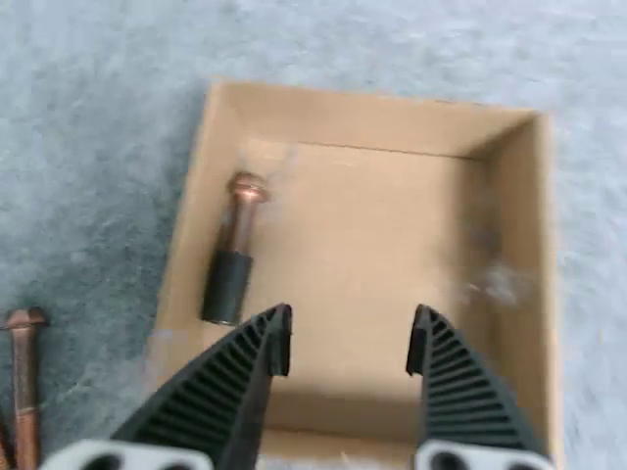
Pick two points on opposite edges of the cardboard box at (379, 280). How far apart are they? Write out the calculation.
Physical size ~ 15.6 cm
Endpoints: (169, 261), (553, 296)
Size in pixels = sqrt((553 - 169)**2 + (296 - 261)**2) = 386 px
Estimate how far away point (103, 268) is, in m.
0.232
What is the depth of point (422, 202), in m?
0.242
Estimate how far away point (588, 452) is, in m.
0.211
